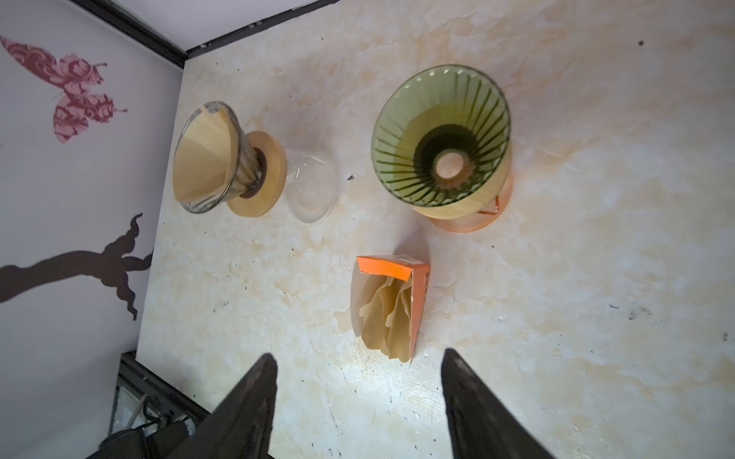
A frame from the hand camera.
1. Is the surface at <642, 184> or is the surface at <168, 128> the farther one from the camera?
The surface at <168, 128>.
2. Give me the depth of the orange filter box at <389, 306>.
~240 mm.
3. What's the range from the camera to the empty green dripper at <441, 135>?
~227 mm.
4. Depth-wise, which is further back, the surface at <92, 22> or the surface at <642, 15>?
The surface at <92, 22>.
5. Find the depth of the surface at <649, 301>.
~228 mm.
